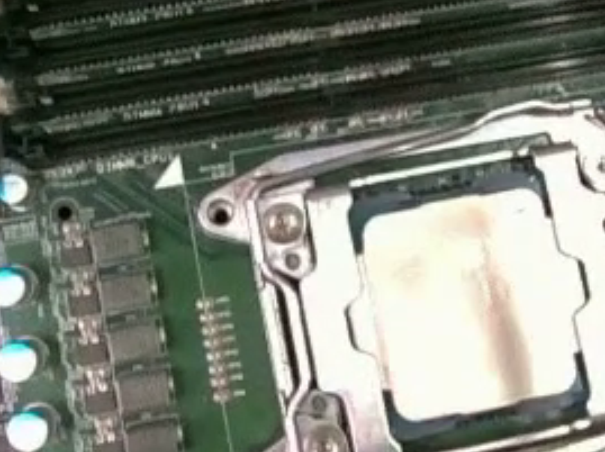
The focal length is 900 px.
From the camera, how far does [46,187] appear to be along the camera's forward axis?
188mm

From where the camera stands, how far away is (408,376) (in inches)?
7.16

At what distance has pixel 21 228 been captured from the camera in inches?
7.37

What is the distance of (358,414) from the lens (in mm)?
182

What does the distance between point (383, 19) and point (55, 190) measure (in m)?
0.079

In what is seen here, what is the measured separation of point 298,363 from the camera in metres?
0.184

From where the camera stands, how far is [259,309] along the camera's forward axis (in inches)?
7.42

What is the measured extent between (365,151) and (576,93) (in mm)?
49

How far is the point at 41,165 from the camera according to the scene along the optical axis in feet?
0.610

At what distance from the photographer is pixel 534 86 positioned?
7.62 inches

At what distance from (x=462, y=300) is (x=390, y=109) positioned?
0.143ft

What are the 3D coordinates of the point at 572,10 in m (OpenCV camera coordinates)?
(0.059, -0.047, 0.194)

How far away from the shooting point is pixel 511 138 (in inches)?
7.47

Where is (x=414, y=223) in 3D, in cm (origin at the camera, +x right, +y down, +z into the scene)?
(2.3, -0.1, 18.4)

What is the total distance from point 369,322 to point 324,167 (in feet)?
0.110

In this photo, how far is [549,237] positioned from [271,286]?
0.059 m

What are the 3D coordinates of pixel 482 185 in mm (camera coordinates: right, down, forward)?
(38, -9, 187)

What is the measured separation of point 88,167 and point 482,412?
96mm
